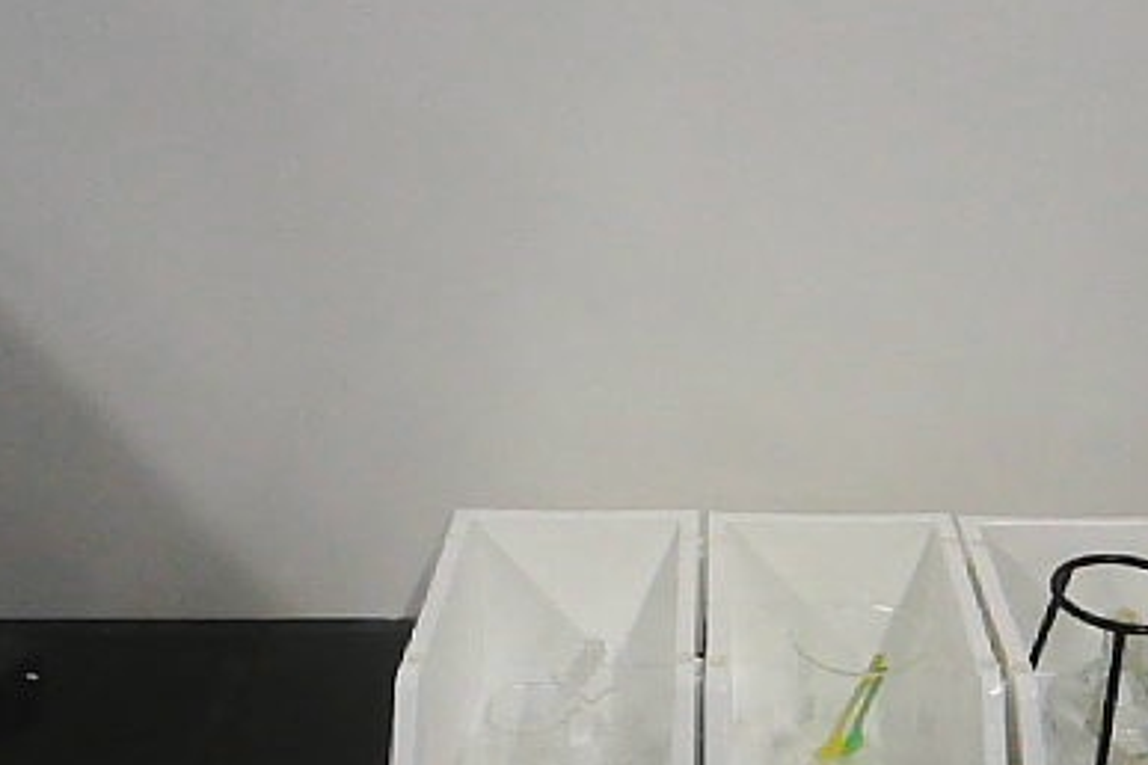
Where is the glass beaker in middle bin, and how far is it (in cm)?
(846, 662), 92.7 cm
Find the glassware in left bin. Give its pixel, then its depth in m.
(544, 733), 0.863 m
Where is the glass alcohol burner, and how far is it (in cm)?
(1143, 751), 85.7 cm
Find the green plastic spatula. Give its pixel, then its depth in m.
(852, 733), 0.837 m
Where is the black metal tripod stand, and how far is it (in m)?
(1060, 582), 0.906 m
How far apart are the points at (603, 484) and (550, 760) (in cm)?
20.5
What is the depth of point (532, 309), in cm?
92.3
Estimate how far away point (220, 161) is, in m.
0.893
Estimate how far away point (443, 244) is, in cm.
90.7
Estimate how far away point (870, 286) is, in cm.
92.0
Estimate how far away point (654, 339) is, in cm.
93.9
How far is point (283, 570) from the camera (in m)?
1.003
